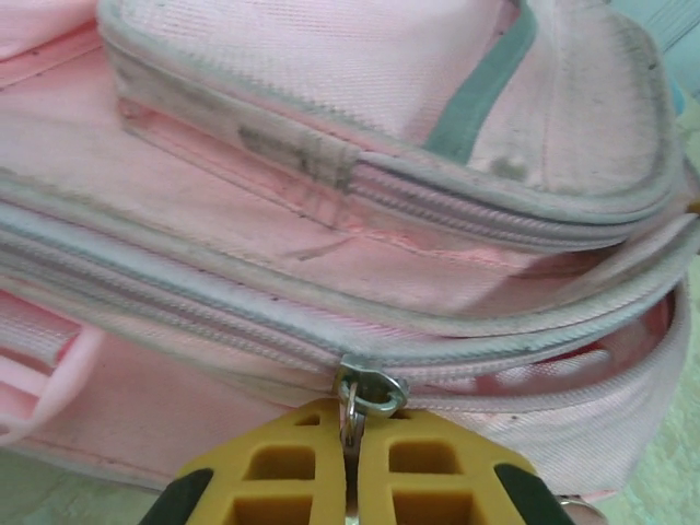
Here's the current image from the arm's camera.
Where along the depth axis is the surface at 362,426, counting from the camera?
(a) 0.076 m
(b) 0.156 m
Answer: (a)
Is the camera closer to the surface at 224,447 than to the surface at 72,450?
(a) Yes
(b) No
Answer: (a)
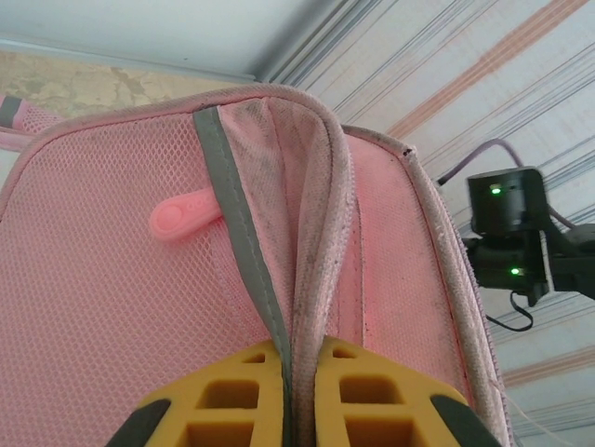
Where along the depth axis is the surface at 504,331, counting from the camera?
(a) 0.368 m
(b) 0.691 m
Answer: (b)
Is the camera closer to the surface at 393,128 than to the surface at 503,94?
(a) No
(b) Yes
Answer: (a)
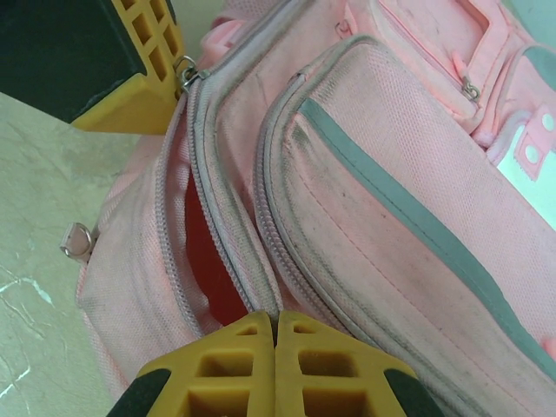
Where along the depth axis is the surface at 43,358, counting from the camera?
(a) 0.386 m
(b) 0.180 m
Answer: (b)
Is the camera closer to the surface at 217,404 than to the surface at 285,314?
(a) Yes
(b) No
Answer: (a)
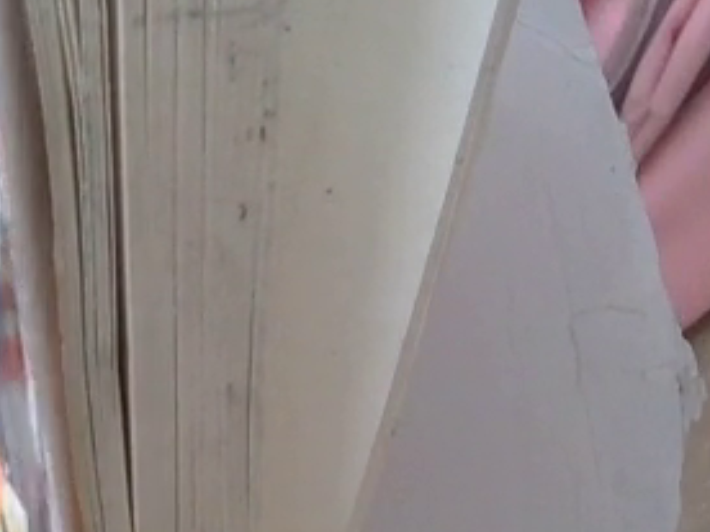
Where along the depth axis is the surface at 196,291, counting from the camera?
(a) 0.035 m
(b) 0.075 m
(c) 0.160 m
(d) 0.345 m
Answer: (b)
Is the camera closer to the surface at 176,50 than to the surface at 302,363?
(a) No
(b) Yes
Answer: (b)
